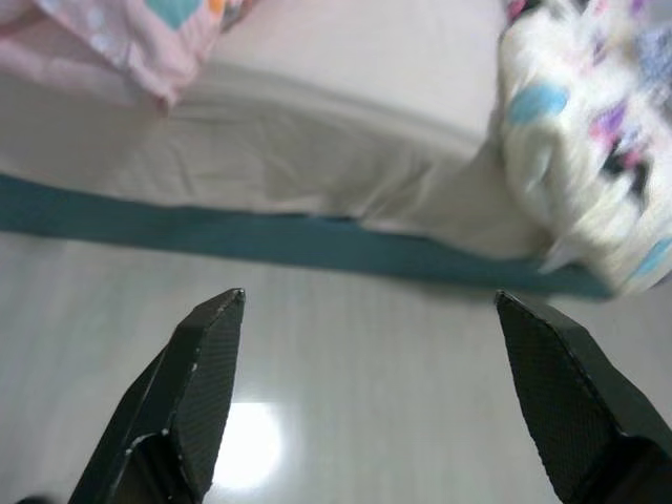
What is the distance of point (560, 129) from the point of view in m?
0.553

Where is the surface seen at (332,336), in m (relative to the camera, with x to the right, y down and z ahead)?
(-0.017, 0.186, 0.901)

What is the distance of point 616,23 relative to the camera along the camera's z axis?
1.107 metres

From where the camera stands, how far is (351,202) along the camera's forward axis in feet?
2.310

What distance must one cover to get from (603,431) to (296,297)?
0.847 m

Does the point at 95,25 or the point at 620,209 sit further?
the point at 620,209

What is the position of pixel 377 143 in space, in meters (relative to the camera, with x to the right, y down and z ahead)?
(0.051, -0.149, 0.576)

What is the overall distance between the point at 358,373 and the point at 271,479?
10.48 inches

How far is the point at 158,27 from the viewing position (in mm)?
363

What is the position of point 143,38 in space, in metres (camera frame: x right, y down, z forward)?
(-0.175, -0.188, 0.363)

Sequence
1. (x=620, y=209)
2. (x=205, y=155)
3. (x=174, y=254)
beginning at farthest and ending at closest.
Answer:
1. (x=174, y=254)
2. (x=620, y=209)
3. (x=205, y=155)

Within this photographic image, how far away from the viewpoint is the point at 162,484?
69mm

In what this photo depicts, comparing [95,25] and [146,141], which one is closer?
[95,25]

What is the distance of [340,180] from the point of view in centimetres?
64.6

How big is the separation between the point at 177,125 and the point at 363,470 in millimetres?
708

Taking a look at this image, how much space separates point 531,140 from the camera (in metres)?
0.575

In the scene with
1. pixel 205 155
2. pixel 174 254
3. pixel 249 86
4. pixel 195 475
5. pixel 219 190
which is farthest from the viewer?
pixel 174 254

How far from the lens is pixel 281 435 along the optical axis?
2.548 ft

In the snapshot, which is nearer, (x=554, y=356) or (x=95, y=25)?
(x=554, y=356)

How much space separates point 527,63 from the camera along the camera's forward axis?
2.189 ft

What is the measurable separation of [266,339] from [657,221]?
2.577 feet

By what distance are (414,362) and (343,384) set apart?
192 millimetres

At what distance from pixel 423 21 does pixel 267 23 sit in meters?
0.292
